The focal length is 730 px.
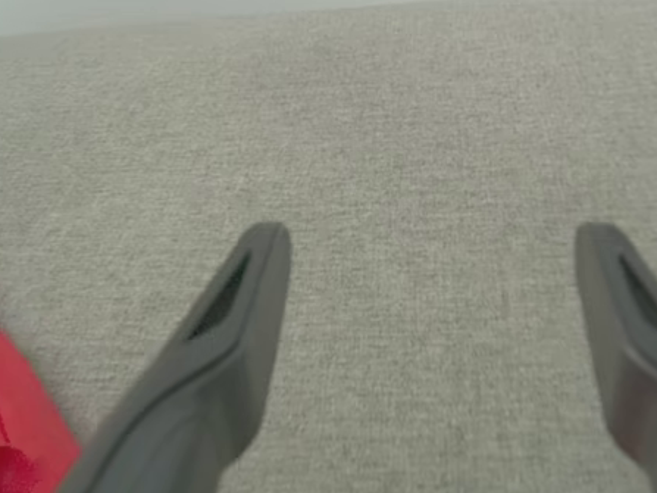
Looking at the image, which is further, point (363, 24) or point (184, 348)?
point (363, 24)

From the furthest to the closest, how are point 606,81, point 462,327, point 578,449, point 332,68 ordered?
point 332,68 > point 606,81 > point 462,327 > point 578,449

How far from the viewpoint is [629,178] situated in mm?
230

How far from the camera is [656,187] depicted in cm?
22.4

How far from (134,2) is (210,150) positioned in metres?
0.370

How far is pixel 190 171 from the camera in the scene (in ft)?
0.902

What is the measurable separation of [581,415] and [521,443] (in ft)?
0.056

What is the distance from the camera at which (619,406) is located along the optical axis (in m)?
0.083

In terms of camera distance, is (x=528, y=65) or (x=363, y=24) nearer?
(x=528, y=65)

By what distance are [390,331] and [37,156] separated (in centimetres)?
18.0

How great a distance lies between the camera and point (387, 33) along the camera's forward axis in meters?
0.351

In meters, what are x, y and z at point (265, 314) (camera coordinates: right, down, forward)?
(-0.008, 0.008, 0.094)

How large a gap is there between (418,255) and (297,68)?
14.6 cm

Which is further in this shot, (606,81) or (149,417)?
(606,81)

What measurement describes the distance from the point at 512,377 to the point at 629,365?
0.349 ft

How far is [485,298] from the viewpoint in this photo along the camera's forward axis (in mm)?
203

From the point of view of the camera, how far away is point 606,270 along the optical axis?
90 millimetres

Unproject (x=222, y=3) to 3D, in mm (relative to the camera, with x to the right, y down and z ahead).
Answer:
(-86, -198, 585)

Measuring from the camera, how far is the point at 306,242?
0.234 meters

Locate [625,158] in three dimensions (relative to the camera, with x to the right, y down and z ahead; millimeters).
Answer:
(103, -31, 237)

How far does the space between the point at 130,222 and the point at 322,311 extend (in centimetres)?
8.6

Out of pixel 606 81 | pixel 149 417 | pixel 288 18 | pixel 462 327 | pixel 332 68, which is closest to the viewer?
pixel 149 417

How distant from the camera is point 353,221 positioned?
237mm
